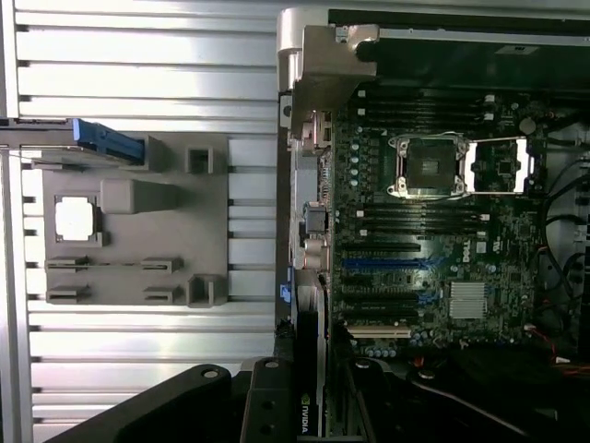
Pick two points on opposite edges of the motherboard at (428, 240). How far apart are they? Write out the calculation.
Real size: about 30.3 cm
Opposite edges: (421, 347), (438, 91)
Apparent size = sqrt((438 - 421)^2 + (347 - 91)^2) = 257 px
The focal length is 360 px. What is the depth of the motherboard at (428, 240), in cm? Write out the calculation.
Depth = focal length * real size / apparent size = 360 * 30.3 / 257 = 42.4 cm
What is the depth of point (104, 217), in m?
0.433
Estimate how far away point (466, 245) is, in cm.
43.6
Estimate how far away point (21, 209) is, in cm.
43.6
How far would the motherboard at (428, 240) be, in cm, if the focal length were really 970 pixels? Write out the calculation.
Depth = focal length * real size / apparent size = 970 * 30.3 / 257 = 114.4 cm
